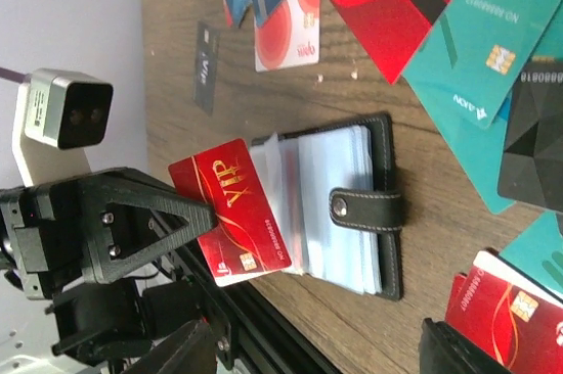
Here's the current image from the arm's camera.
Distance from the fingertips to the big teal card located at (469, 62): 137 mm.
Projected onto the approach axis, the distance from the fingertips to the card holder located at (373, 209) comes to 113 mm.
Looking down the gripper's axis, the fingertips are behind the red credit card located at (244, 248) by 139 mm.
With respect to the fingers, the red credit card located at (244, 248) is located on the left.
